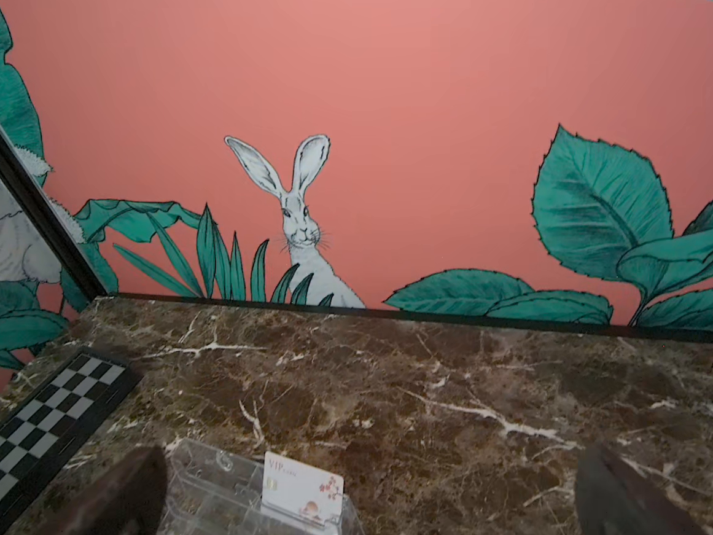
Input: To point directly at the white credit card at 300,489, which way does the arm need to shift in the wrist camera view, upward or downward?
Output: down
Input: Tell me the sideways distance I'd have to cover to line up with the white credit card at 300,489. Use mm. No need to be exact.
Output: left 60
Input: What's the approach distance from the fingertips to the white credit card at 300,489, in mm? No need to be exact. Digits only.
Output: 183
